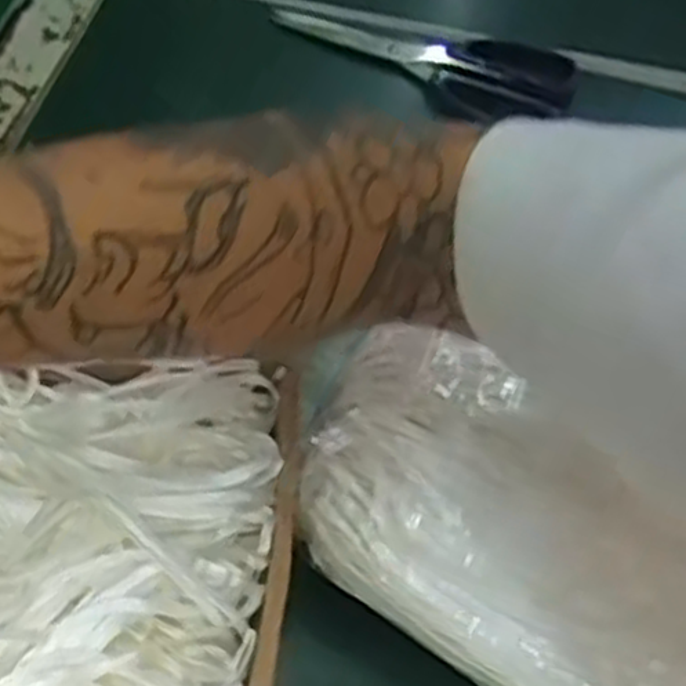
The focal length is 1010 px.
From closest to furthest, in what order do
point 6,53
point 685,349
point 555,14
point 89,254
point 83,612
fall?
point 89,254 → point 685,349 → point 83,612 → point 6,53 → point 555,14

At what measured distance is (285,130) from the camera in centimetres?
30.3

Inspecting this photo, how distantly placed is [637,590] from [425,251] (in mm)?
157

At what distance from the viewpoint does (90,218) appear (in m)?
0.262

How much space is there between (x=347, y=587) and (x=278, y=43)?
0.381 m

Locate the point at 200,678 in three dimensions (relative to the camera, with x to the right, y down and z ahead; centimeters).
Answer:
(-5.1, 12.1, 35.4)

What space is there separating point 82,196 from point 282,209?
0.060 metres

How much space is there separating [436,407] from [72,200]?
183mm

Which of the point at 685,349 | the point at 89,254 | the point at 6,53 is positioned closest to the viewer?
the point at 89,254

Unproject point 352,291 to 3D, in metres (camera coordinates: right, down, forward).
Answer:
(0.002, -0.015, 0.312)

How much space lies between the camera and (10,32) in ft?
1.950

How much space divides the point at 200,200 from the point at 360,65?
1.213 ft

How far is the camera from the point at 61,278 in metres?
0.255

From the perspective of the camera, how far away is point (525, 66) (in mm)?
621

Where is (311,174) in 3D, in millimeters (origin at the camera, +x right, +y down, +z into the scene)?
(-10, -49, 302)

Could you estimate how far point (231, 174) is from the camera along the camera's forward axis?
0.288 meters

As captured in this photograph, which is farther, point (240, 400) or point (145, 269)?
point (240, 400)

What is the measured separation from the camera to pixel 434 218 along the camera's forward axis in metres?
0.318

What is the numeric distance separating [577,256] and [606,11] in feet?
2.819

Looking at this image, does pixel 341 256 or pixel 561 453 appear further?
pixel 561 453

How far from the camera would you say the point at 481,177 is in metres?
0.315

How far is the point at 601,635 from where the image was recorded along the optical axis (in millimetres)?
374
